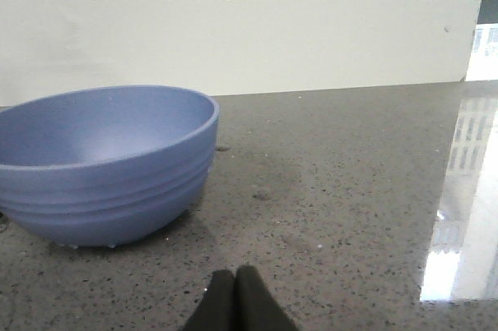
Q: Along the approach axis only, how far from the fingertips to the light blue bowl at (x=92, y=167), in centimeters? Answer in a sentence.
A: Counting only the direction the gripper points, the light blue bowl at (x=92, y=167) is ahead of the jaw tips by 7.9 centimeters.
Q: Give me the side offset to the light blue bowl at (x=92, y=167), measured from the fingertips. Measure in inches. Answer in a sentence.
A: With respect to the gripper tips, the lateral displacement of the light blue bowl at (x=92, y=167) is 2.6 inches to the left.
